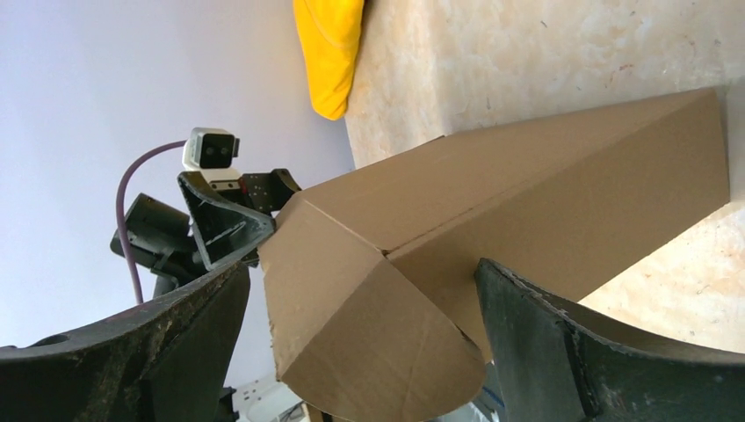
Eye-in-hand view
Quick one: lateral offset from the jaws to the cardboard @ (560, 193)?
right: 0.08 m
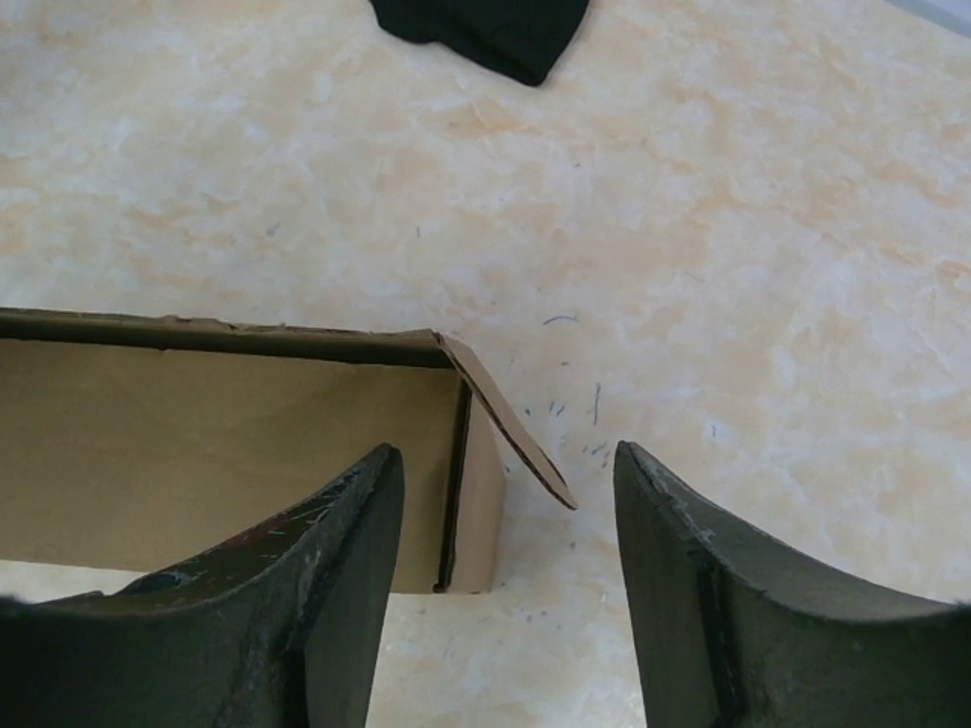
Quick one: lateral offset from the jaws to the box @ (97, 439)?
left: 0.11 m
